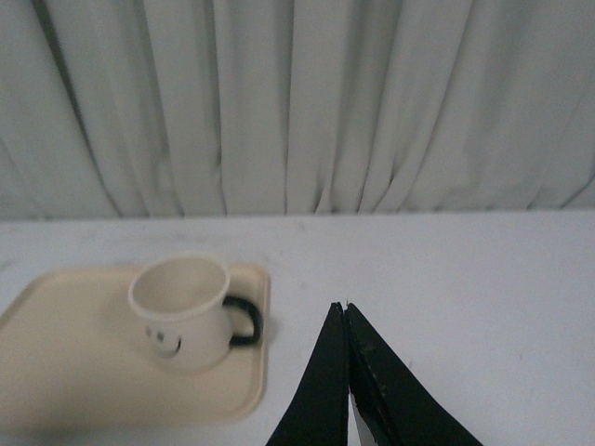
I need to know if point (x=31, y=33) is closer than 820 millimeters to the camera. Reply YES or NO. YES
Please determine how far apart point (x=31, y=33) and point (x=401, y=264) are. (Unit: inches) approx. 21.4 inches
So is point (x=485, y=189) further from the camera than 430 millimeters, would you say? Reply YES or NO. YES
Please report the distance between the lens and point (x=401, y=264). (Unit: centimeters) approx. 51.7 centimeters
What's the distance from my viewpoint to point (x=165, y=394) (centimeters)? approx. 34.9 centimeters
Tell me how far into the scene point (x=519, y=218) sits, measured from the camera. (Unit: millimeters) approx. 619 millimeters
